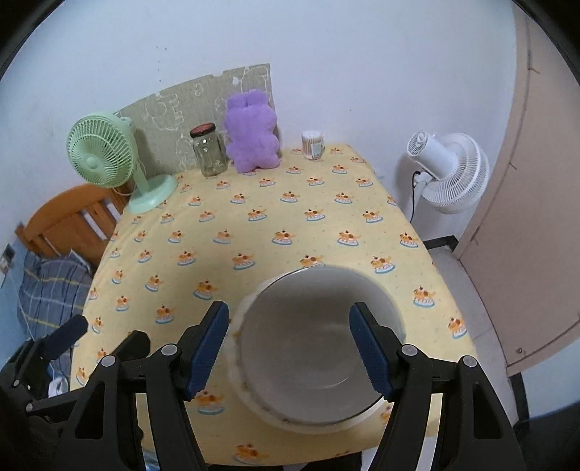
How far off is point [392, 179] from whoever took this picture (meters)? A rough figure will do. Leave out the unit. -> 0.78
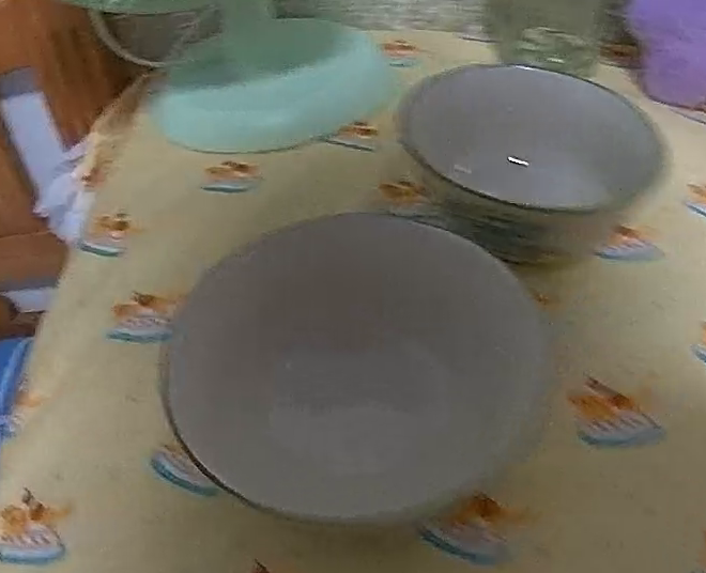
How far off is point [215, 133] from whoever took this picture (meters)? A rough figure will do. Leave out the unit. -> 0.42
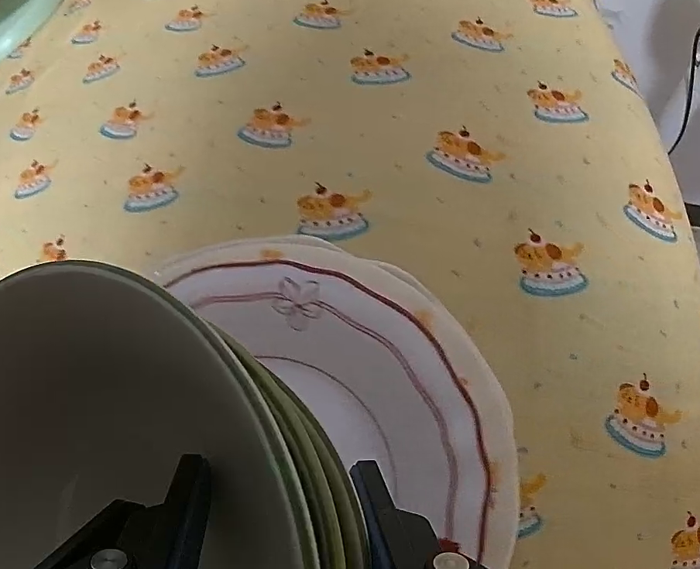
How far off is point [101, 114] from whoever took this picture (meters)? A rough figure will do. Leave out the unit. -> 0.31
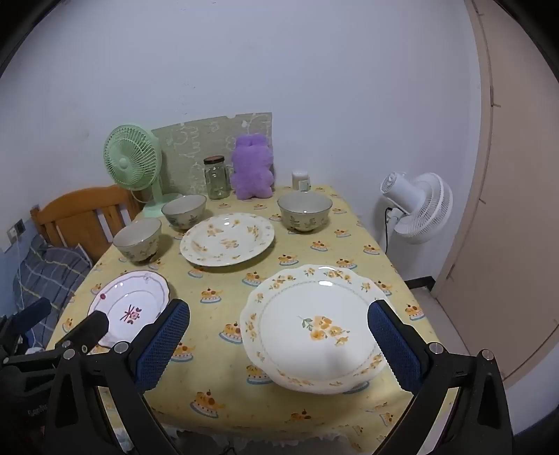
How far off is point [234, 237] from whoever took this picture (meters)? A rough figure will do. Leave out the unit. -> 0.50
